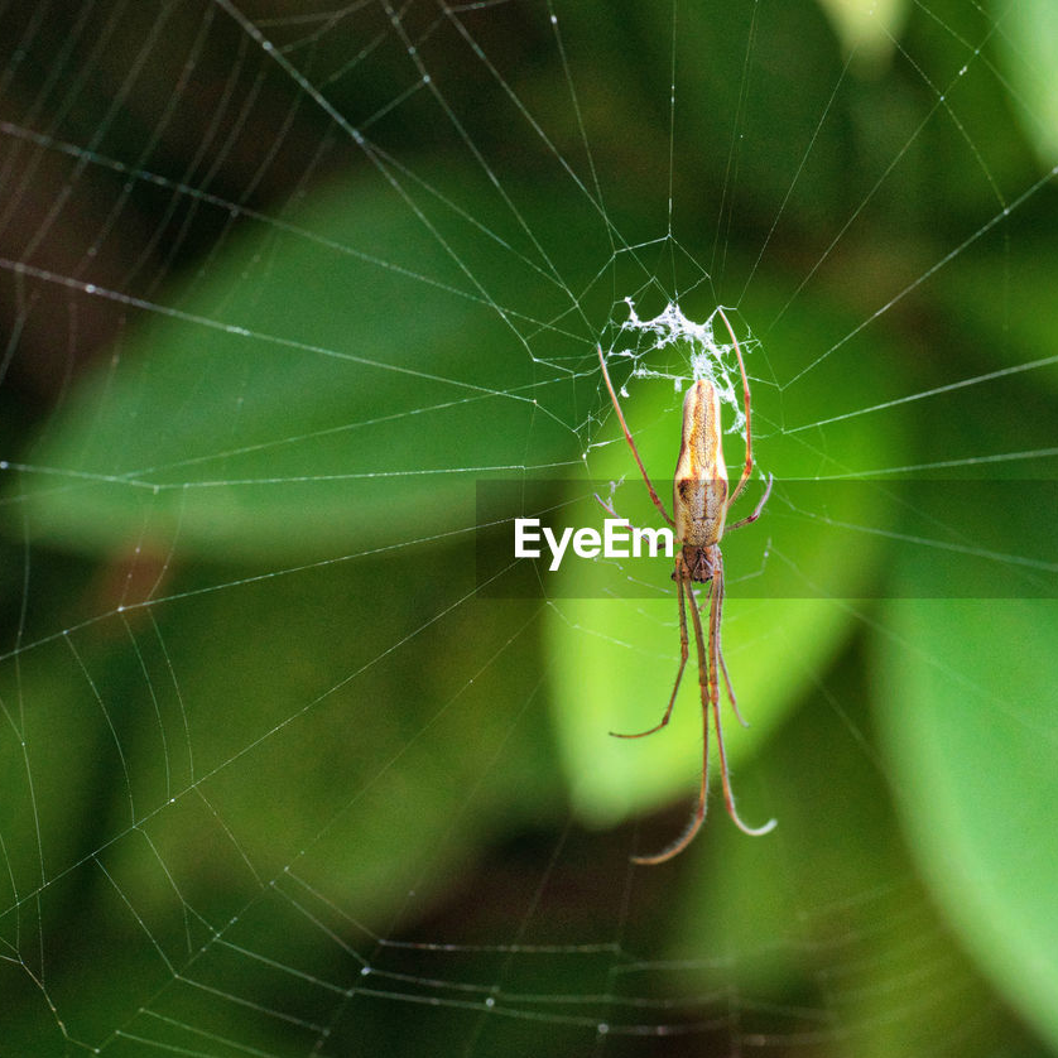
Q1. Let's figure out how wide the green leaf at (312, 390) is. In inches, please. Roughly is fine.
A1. The green leaf at (312, 390): about 1 inch.

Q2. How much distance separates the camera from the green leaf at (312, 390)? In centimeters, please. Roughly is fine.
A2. That's 13 centimeters.

